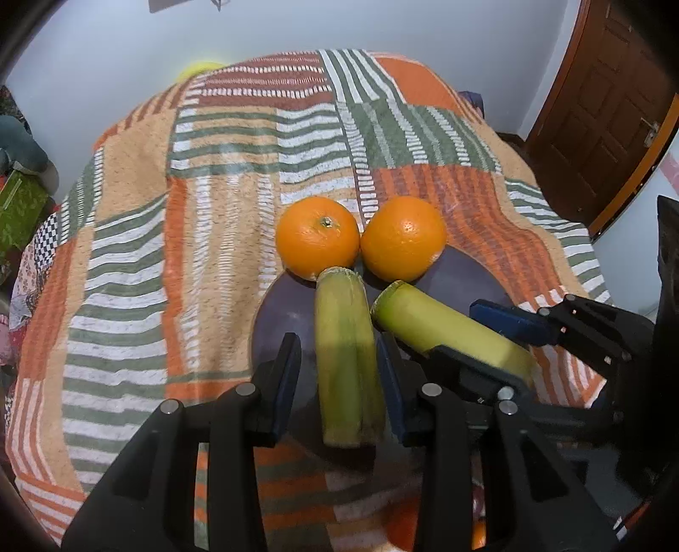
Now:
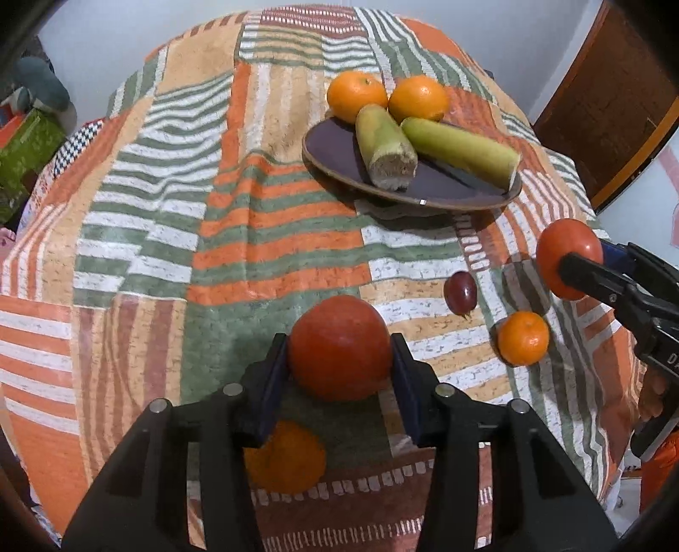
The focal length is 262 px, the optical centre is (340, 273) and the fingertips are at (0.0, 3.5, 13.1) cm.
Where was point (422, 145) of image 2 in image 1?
[407, 339]
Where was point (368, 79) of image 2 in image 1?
[329, 218]
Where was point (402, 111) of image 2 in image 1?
[379, 268]
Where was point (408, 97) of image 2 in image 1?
[387, 241]
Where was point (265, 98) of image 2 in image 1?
[206, 241]
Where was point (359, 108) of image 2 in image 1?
[317, 272]
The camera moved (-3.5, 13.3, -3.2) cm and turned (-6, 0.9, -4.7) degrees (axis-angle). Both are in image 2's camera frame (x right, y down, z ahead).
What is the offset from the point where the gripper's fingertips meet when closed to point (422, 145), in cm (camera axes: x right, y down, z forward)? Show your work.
Same point in image 1: (407, 339)
Lens distortion: too large to triangulate
Depth ≈ 19.2 cm
Right of the camera ≈ 6.9 cm
Down from the camera ≈ -10.8 cm
Offset = (right, down, depth) - fingertips = (6.9, -10.8, 19.2) - (0.0, 3.5, 13.1) = (6.9, -14.3, 6.1) cm
Is that point where the fingertips would close? no
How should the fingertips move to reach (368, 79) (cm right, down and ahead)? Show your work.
Same point in image 1: (329, 218)
Lens distortion: too large to triangulate
Depth ≈ 21.0 cm
Right of the camera ≈ 2.9 cm
Down from the camera ≈ -19.6 cm
Offset = (right, down, depth) - fingertips = (2.9, -19.6, 21.0) - (0.0, 3.5, 13.1) = (2.9, -23.1, 7.9) cm
Is that point where the fingertips would close? no
